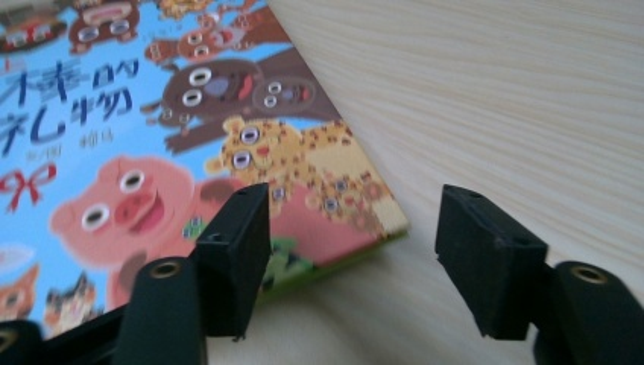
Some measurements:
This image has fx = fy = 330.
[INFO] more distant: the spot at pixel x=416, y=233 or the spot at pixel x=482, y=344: spot at pixel x=416, y=233
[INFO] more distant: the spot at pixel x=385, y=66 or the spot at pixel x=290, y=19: spot at pixel x=290, y=19
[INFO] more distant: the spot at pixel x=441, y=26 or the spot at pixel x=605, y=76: spot at pixel x=441, y=26
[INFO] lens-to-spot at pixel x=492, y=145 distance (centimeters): 16.3
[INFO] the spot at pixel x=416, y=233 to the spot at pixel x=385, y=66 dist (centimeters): 11.4
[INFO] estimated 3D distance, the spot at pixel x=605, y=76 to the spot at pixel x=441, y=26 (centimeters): 9.8
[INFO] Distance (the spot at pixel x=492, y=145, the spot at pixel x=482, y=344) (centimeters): 9.4
